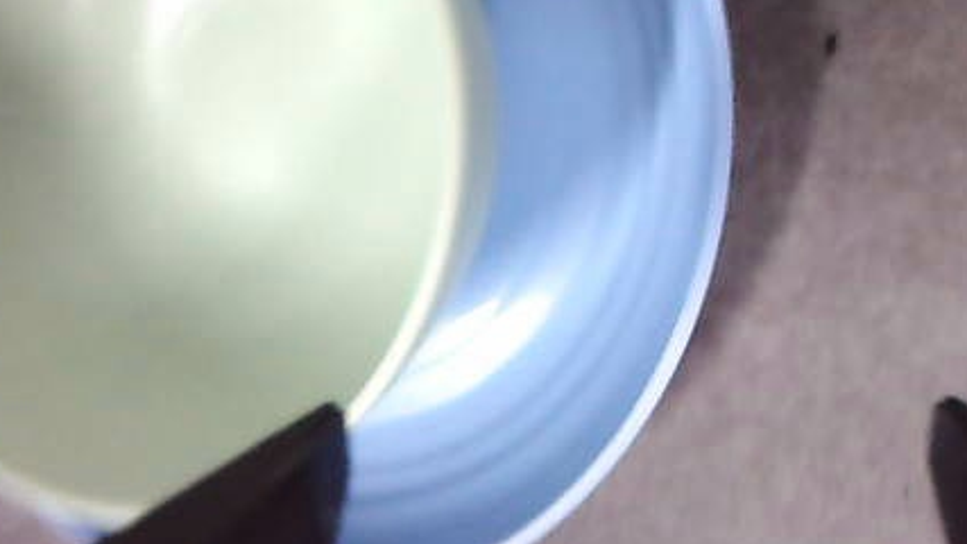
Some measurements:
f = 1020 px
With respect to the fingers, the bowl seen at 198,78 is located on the left.
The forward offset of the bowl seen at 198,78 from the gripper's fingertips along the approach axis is 4.5 inches.
